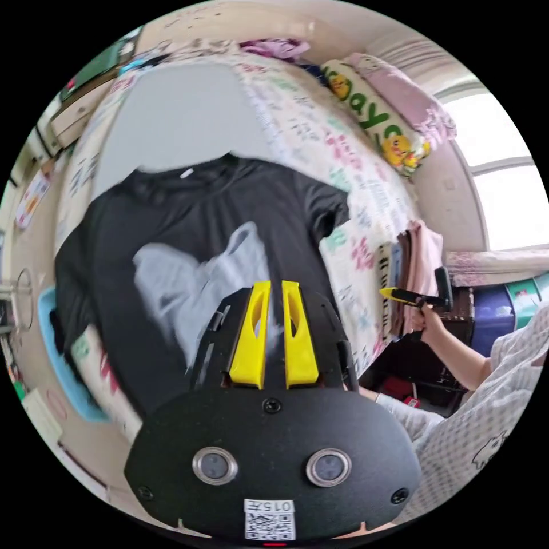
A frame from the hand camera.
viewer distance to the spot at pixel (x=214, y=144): 11.4 in
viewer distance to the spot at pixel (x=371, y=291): 19.5 in
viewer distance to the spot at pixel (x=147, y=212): 8.9 in
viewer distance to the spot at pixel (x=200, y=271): 10.6 in
